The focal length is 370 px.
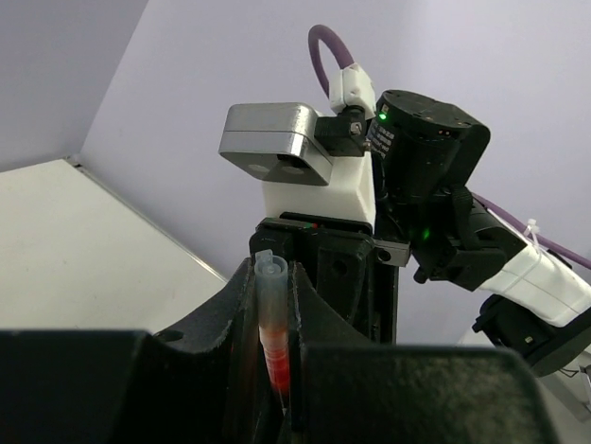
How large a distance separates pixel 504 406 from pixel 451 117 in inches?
8.33

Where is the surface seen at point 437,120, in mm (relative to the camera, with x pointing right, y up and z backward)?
(78, 56, -204)

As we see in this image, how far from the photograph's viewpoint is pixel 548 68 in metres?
0.615

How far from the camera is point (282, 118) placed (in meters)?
0.150

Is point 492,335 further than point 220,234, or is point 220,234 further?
point 220,234

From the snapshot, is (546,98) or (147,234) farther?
(147,234)

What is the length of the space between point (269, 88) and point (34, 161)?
0.470 meters

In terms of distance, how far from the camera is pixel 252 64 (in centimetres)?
69.3

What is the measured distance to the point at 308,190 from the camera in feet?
0.594

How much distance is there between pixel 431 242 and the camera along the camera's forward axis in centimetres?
26.8

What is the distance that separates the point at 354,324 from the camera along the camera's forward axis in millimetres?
174

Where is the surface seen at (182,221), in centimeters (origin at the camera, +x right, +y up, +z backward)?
(-25.2, 0.2, -82.4)

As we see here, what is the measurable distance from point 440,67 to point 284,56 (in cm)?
27.7

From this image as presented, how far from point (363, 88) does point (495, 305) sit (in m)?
0.411

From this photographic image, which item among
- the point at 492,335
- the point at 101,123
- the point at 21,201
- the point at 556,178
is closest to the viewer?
the point at 492,335

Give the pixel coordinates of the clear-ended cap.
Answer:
(269,279)

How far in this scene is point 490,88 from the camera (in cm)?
63.9

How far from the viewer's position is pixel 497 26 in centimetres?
60.8
